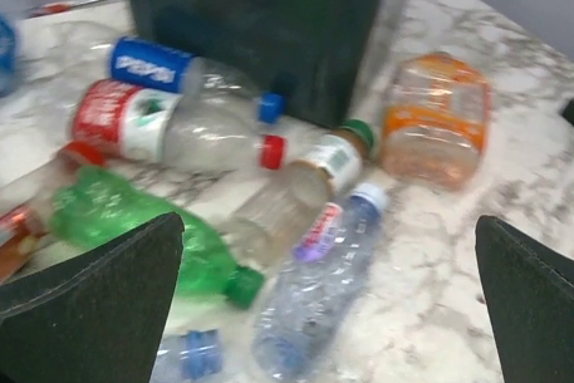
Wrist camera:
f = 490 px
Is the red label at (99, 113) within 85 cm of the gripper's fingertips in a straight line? yes
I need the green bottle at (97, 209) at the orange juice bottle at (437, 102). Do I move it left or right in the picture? right
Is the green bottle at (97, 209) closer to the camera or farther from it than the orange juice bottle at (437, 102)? closer
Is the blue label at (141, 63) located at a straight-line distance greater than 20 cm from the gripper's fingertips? yes
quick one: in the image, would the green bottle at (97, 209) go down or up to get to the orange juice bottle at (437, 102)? up
